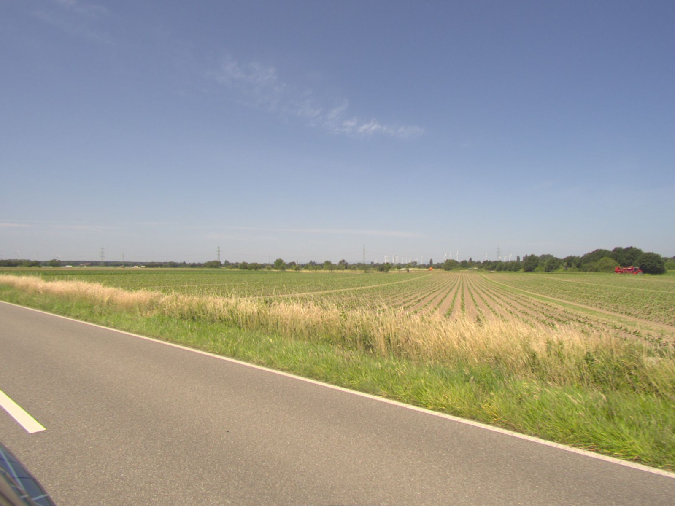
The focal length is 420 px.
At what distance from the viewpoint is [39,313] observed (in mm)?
13209

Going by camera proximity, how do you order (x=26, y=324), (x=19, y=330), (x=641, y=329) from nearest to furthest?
(x=19, y=330) < (x=26, y=324) < (x=641, y=329)

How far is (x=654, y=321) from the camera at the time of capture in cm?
1979

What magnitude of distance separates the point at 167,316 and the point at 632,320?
791 inches

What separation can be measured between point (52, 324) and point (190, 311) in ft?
11.0

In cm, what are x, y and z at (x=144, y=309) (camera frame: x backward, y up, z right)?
(-1395, -181, -638)

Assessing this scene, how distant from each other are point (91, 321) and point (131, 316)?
986mm

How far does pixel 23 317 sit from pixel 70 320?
1.77 m

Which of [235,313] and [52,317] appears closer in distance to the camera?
[235,313]

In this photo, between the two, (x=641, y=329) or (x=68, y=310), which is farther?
(x=641, y=329)

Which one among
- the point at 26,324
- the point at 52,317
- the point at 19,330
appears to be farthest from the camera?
the point at 52,317

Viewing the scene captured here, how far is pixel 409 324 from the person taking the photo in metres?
14.6

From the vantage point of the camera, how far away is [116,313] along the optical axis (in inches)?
503

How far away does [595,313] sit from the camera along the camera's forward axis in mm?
23492

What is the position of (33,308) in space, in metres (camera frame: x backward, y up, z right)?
(-14.85, -1.91, -10.71)

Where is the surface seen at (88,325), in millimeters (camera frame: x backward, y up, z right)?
(-10565, -1761, -6228)

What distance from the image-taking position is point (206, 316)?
11.1 metres

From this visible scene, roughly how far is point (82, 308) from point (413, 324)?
1085 centimetres

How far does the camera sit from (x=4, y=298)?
17.6 metres

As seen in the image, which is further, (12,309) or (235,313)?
(12,309)

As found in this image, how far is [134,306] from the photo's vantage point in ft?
44.2

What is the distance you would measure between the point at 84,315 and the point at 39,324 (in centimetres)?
151

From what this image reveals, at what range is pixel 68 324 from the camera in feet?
35.1
